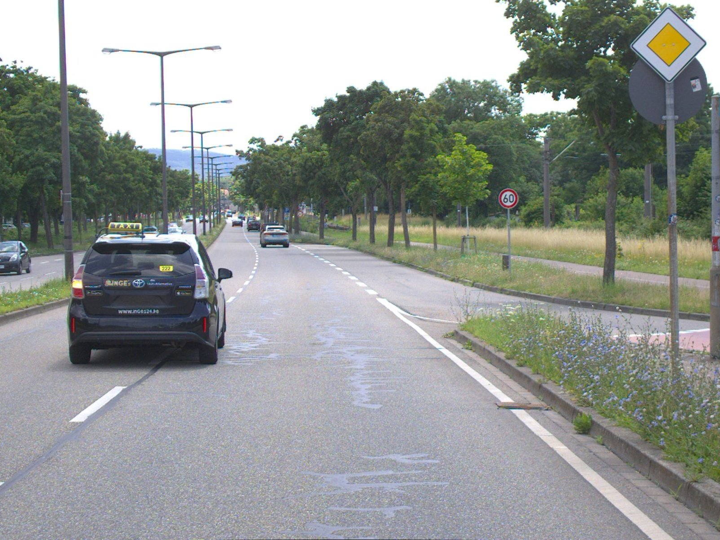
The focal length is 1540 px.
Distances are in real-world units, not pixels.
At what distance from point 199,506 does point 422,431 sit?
12.2ft

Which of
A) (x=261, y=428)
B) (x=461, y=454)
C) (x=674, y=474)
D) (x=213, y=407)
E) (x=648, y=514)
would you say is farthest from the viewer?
(x=213, y=407)

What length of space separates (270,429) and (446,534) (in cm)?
453

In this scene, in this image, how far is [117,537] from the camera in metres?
8.05

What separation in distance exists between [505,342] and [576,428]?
24.0 ft

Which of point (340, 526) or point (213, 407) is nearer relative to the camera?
point (340, 526)

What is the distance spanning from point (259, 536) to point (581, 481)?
2.82m

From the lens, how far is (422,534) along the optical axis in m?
8.08

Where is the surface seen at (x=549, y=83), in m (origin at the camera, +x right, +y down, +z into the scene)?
(4.65, -4.54, 37.94)

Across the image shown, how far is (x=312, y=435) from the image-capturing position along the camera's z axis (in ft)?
39.4

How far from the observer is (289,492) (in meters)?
9.47

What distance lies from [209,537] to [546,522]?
1.88m

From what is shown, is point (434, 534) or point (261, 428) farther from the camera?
point (261, 428)

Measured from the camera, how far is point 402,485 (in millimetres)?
9726

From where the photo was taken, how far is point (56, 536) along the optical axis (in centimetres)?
803

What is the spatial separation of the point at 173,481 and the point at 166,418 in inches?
131

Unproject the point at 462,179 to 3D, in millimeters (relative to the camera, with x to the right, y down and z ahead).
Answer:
(4266, -3737, 64098)

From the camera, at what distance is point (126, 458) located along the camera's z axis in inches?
423

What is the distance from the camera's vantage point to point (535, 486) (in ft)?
32.1

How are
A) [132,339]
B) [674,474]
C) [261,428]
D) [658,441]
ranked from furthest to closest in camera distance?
[132,339] > [261,428] > [658,441] > [674,474]

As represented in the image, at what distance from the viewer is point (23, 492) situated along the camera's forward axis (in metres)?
9.23

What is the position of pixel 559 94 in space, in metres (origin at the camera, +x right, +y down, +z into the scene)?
(4.84, -4.23, 37.51)

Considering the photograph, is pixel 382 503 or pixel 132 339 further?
pixel 132 339
